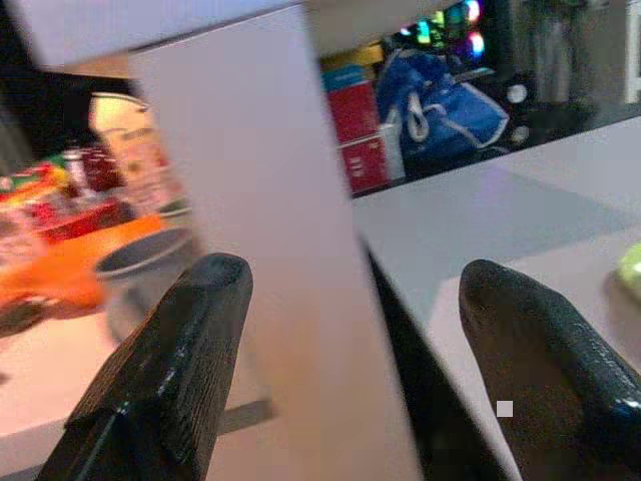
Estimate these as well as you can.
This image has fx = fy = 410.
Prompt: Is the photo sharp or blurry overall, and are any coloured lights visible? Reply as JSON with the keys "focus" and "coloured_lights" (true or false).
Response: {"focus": "blurry", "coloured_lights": true}

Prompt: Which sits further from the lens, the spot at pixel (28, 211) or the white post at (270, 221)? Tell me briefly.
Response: The farther one is the spot at pixel (28, 211).

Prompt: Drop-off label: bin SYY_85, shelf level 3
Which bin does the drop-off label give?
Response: The label gives bin SYY_85.

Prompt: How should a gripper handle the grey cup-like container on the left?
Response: Grip it gently by its sides and keep it upright in case there is something inside.

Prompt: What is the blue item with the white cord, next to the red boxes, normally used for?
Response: Carrying or storing things

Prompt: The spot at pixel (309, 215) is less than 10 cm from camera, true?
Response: No.

